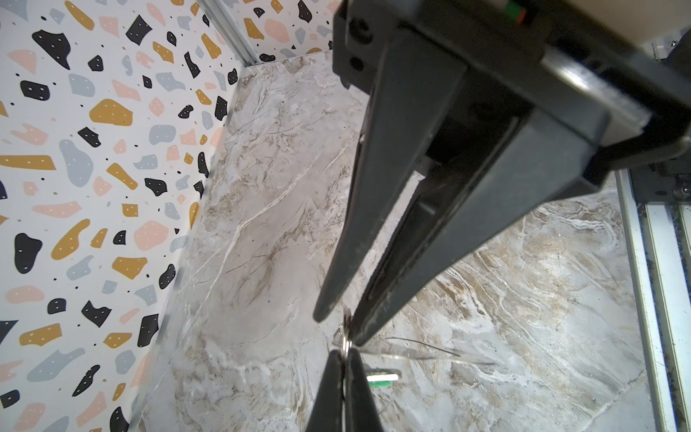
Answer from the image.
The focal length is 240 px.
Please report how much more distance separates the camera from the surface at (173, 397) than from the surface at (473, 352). 11.4 cm
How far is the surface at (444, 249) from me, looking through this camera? 6.8 cm
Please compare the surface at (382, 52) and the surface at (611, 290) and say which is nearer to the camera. the surface at (382, 52)
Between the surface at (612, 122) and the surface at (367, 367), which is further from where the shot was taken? the surface at (367, 367)
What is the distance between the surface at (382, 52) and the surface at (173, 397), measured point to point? 57.4 cm
